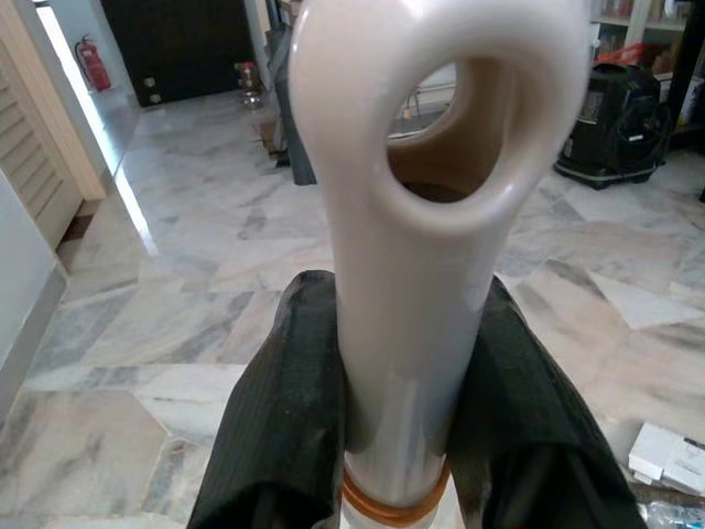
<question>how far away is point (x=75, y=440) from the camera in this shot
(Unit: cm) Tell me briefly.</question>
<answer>Maybe 101.9 cm.</answer>
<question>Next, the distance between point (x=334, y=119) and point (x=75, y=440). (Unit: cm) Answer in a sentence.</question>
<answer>I'd say 123.0 cm.</answer>
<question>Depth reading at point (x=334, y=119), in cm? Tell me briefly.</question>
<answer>Roughly 6.1 cm.</answer>
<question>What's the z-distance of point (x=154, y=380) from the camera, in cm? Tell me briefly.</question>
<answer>114.3 cm, roughly.</answer>
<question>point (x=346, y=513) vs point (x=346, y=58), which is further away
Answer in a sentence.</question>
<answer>It's point (x=346, y=513).</answer>
